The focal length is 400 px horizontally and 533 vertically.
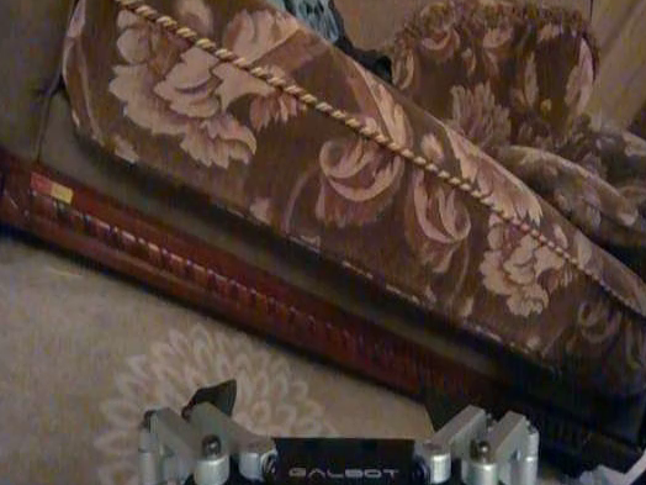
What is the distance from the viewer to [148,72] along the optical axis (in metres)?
0.491

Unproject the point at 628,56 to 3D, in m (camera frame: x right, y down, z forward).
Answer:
(1.860, -0.850, 2.508)

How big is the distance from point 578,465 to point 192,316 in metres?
1.155

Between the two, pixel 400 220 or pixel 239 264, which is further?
pixel 239 264

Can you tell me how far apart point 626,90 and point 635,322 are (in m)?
2.274

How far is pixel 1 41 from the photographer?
50.8cm

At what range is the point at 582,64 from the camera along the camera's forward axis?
138.5cm

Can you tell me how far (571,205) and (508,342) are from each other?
0.375 meters

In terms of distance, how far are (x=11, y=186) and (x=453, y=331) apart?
0.822 m

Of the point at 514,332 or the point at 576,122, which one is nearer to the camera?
the point at 514,332

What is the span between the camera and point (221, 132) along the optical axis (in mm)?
533

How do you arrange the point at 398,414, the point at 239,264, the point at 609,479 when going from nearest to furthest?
the point at 239,264 → the point at 398,414 → the point at 609,479

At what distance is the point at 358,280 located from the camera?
77.3 cm

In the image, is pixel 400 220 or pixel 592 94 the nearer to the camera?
pixel 400 220

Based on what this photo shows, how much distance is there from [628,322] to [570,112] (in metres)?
0.743

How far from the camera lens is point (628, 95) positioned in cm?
260.0

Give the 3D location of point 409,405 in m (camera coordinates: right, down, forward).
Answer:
(0.218, 0.308, 1.004)

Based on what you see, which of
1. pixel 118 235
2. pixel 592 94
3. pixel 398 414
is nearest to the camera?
pixel 118 235

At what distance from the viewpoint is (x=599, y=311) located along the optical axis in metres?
0.829

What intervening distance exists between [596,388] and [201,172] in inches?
35.74

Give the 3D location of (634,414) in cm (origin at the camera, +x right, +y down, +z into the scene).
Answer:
(87.1, 36.1, 112.5)

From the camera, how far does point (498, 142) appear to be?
52.19 inches

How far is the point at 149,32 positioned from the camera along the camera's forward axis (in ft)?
1.586
